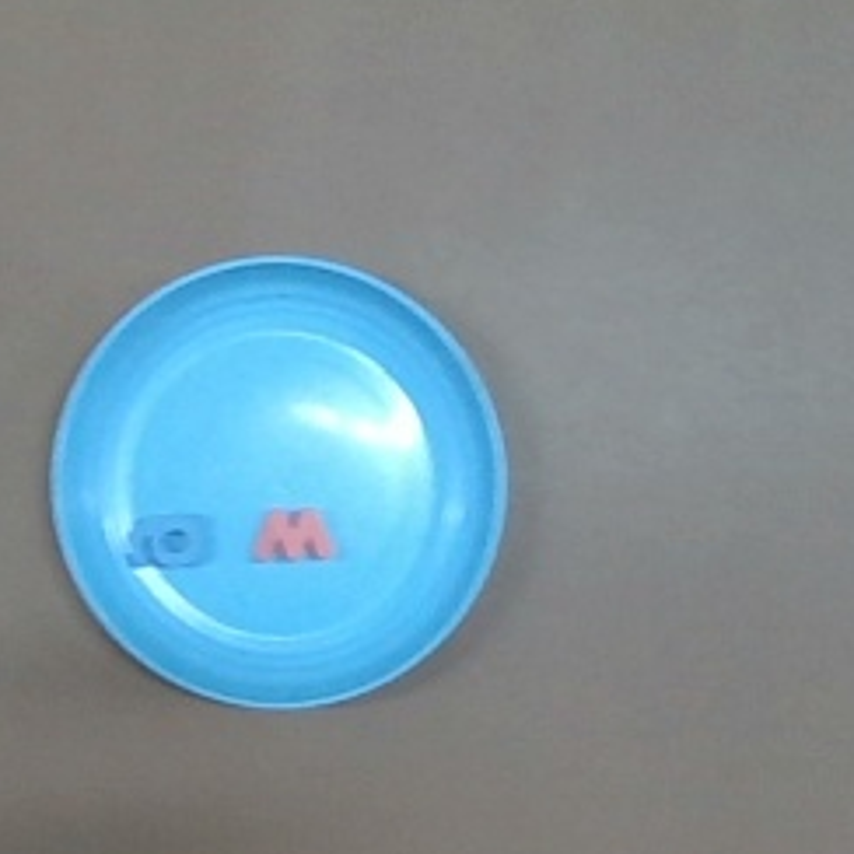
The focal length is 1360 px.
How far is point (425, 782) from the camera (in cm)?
63.3
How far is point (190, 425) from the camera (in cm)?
61.3
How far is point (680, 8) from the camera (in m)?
0.59
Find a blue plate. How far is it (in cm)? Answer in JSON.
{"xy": [278, 470], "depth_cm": 61.4}
